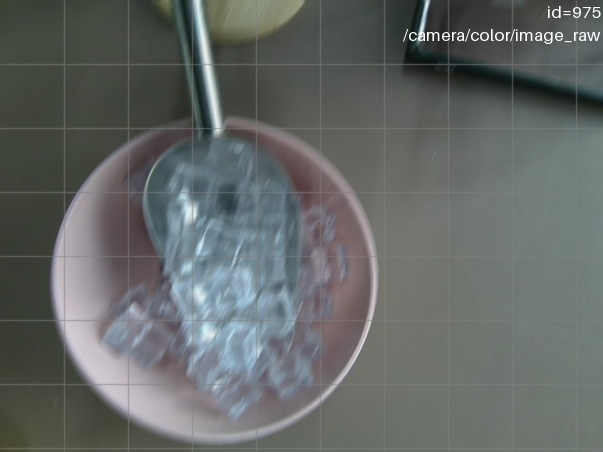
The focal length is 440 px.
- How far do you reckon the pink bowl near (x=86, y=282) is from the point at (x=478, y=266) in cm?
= 30.5
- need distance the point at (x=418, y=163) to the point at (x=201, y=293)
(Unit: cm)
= 21.0
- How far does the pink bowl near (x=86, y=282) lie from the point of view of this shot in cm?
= 29.1
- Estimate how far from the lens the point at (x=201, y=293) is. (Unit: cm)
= 27.7
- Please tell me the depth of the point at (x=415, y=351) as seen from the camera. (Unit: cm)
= 37.1
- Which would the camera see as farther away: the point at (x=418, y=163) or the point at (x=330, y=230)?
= point at (x=418, y=163)
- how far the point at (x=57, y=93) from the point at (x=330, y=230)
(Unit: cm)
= 25.5
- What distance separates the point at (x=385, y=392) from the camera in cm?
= 37.1
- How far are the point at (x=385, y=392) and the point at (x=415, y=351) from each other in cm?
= 4.3
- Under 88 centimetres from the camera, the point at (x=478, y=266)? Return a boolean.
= True
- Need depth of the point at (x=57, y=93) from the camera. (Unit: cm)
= 36.1
